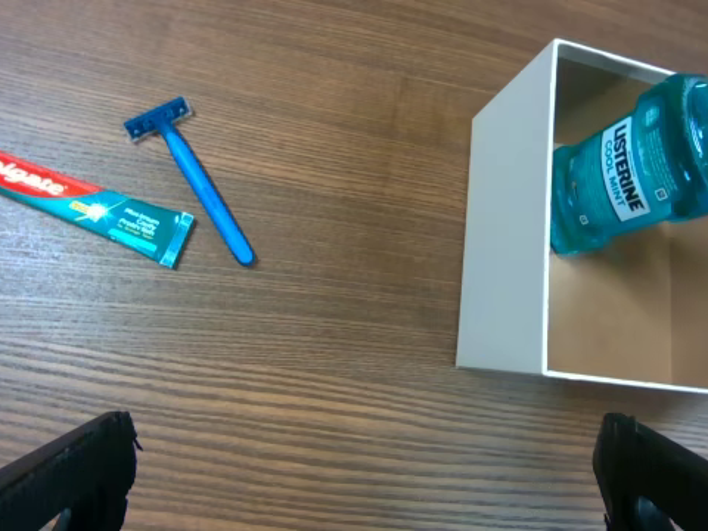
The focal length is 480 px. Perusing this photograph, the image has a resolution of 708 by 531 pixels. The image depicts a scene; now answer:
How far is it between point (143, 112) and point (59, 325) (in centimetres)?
13.9

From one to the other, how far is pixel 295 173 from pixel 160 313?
123 mm

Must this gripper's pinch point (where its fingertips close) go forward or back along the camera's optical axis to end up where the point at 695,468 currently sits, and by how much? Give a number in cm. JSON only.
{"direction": "back", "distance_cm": 2.8}

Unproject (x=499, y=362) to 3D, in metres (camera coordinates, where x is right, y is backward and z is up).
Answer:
(0.082, -0.266, -0.054)

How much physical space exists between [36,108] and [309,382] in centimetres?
23.6

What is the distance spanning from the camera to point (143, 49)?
1.034ft

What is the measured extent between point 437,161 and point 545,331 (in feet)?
0.532

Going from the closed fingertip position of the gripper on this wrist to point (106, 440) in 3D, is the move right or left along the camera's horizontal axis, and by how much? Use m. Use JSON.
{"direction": "left", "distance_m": 0.046}

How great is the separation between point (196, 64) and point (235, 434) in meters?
0.240

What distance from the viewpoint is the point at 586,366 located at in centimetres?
34.4

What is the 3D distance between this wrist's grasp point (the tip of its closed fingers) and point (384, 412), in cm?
22.2

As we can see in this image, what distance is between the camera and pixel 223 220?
29.4 cm

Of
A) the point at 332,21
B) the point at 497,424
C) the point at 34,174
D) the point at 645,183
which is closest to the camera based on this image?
the point at 645,183

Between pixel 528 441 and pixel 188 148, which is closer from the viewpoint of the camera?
pixel 188 148

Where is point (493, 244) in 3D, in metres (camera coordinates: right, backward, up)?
(0.086, -0.291, 0.013)

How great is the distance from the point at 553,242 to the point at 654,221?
7.7cm

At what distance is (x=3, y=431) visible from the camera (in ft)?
0.860

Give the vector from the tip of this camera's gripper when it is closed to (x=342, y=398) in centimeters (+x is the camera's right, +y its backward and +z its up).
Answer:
(-0.9, -20.8, -5.1)

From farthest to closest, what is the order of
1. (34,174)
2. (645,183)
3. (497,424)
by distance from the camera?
(497,424)
(34,174)
(645,183)

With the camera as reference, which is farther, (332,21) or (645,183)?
(332,21)

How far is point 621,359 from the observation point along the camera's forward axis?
35.1 centimetres

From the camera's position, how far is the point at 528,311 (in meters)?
0.243

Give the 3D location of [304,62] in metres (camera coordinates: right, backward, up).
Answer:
(-0.035, -0.338, 0.143)

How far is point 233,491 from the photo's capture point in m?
0.281

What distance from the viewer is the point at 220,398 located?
11.35 inches

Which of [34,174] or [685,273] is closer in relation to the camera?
[34,174]

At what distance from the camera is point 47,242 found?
28.3 cm
